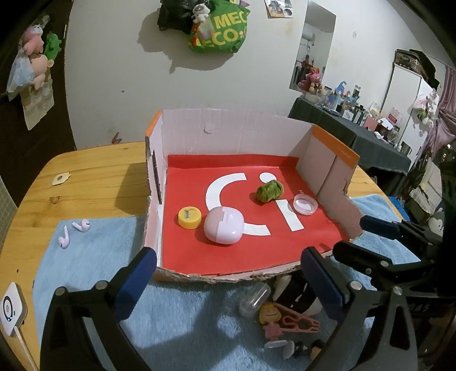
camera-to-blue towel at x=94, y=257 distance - 15.9 centimeters
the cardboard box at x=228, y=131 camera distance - 28.0 centimeters
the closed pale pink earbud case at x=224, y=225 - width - 4.6 centimeters
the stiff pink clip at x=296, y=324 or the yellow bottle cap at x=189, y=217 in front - the stiff pink clip
